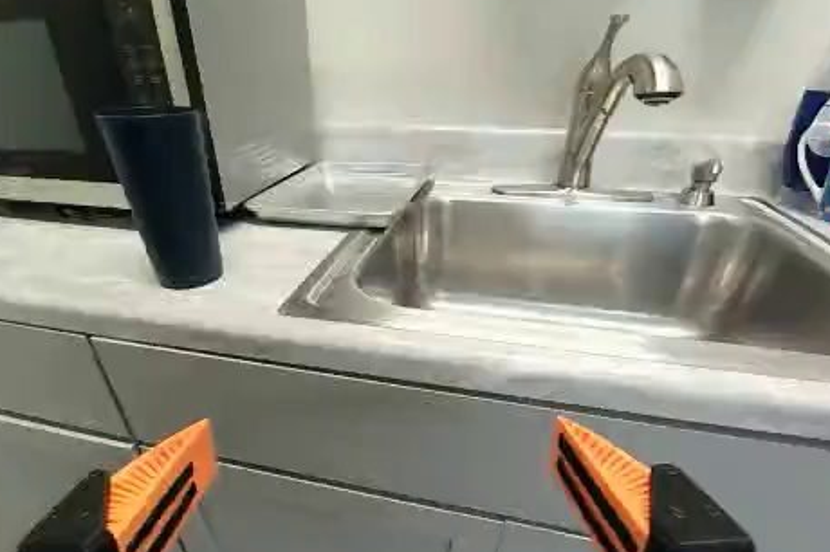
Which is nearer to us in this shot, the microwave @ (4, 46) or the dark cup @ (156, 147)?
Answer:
The dark cup
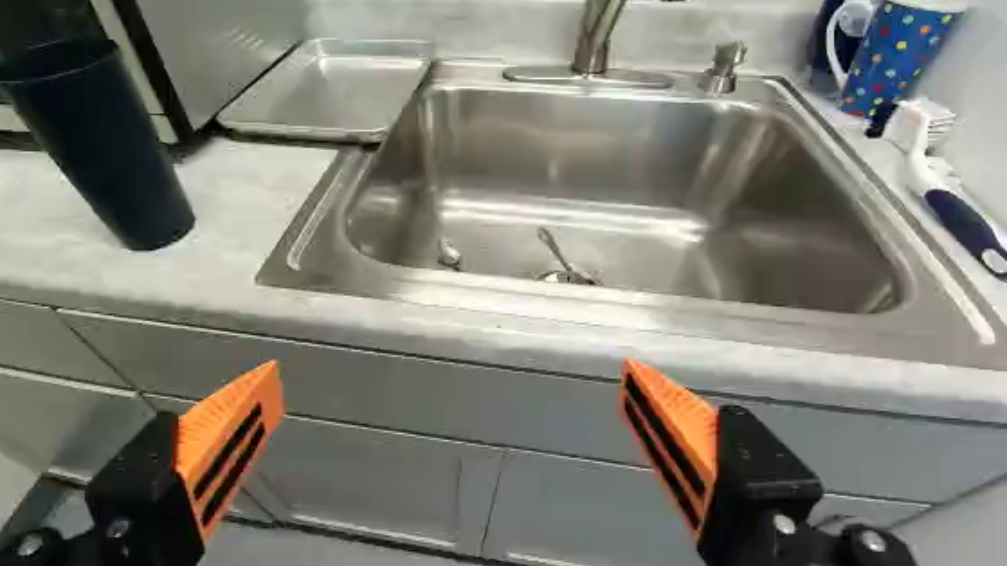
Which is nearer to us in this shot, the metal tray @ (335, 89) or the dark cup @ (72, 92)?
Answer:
The dark cup
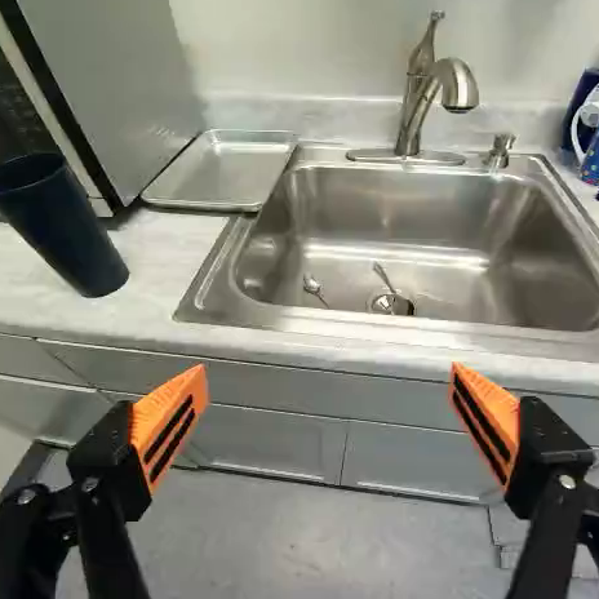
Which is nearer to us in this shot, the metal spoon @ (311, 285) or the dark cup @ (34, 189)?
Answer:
The dark cup
